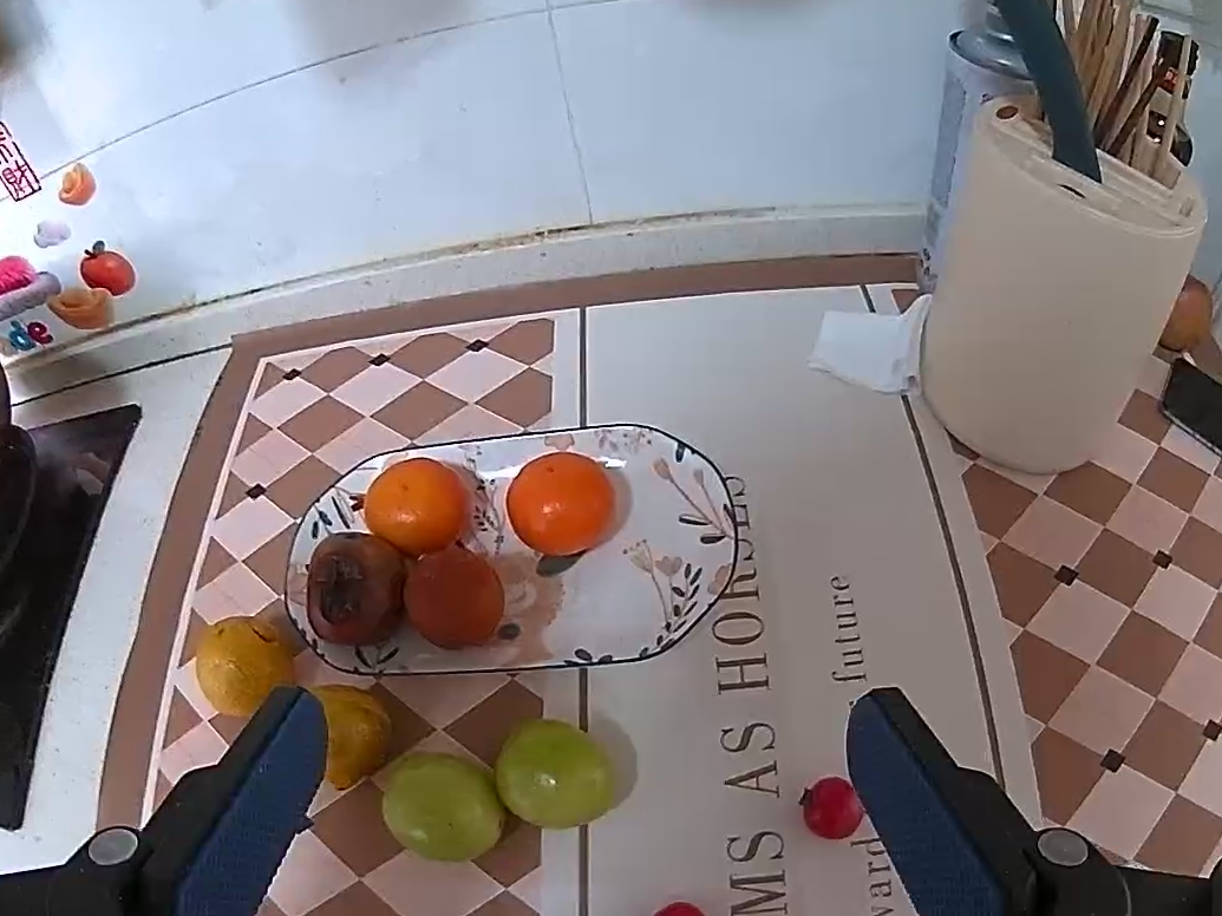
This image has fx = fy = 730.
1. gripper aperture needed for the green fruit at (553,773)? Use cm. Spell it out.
Six centimetres.
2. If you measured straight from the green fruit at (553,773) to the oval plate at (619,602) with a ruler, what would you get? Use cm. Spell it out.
Twelve centimetres.
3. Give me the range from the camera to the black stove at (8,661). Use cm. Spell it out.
Forty-six centimetres.
